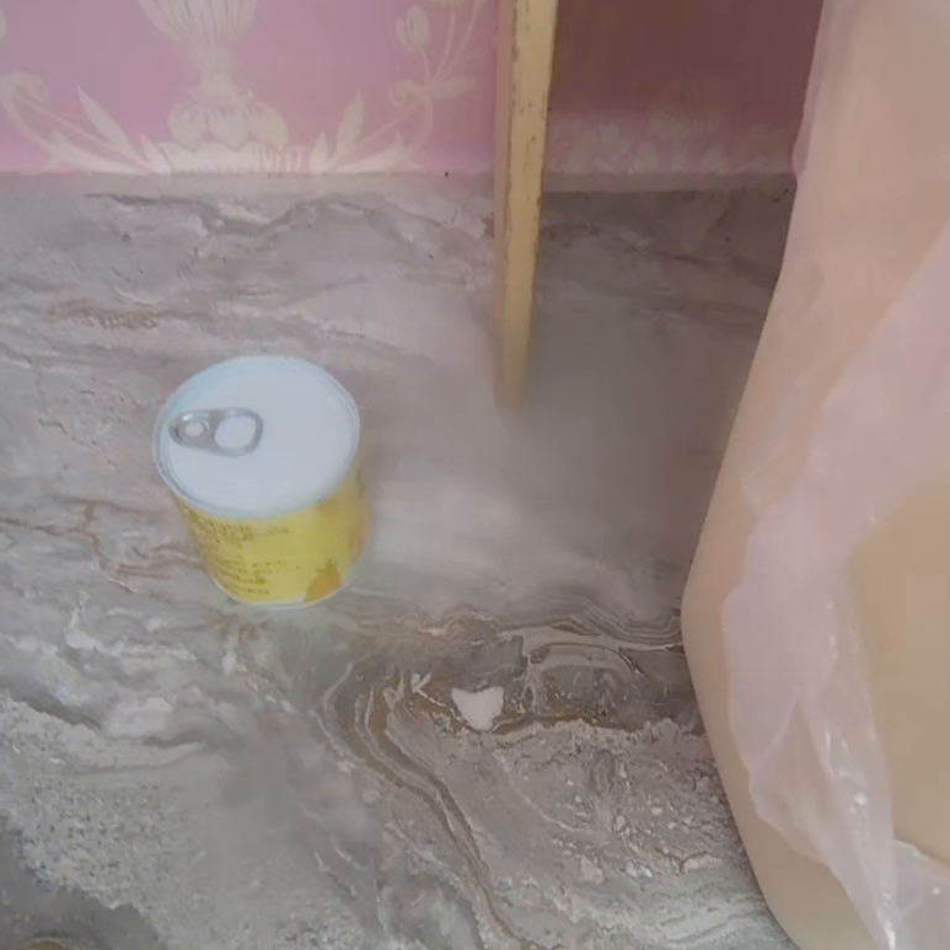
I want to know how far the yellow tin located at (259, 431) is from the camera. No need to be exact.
Roughly 32cm.
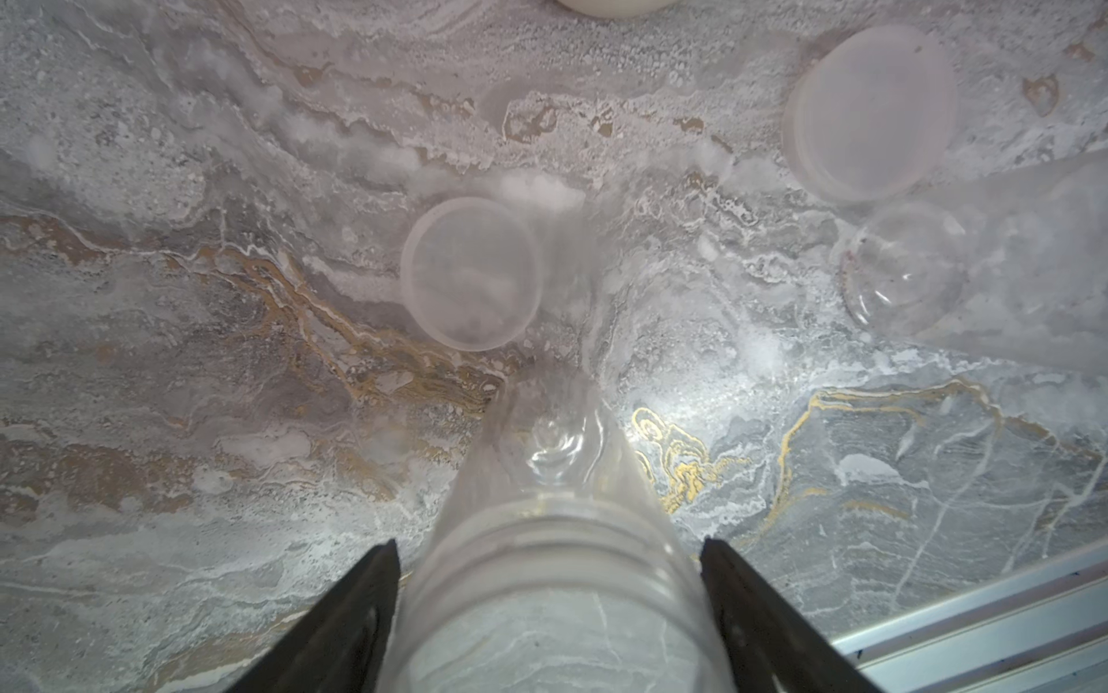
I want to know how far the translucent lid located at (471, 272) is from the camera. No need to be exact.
Roughly 16cm.
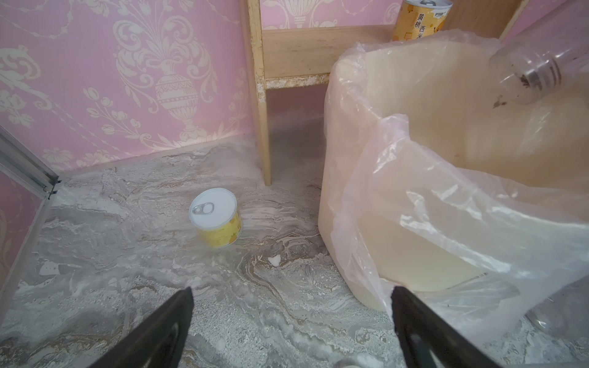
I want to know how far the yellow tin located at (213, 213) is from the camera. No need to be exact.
Roughly 33cm.
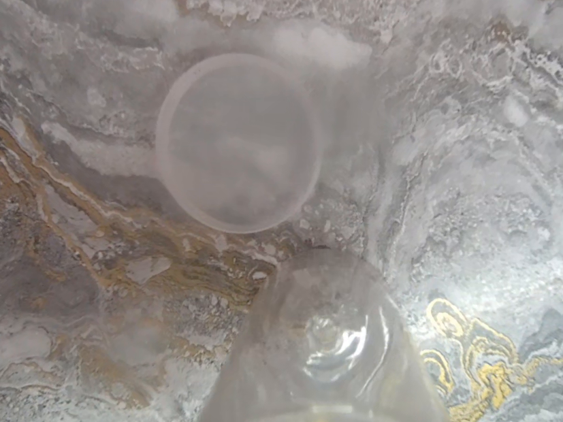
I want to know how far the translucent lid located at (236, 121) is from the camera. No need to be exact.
Roughly 16cm.
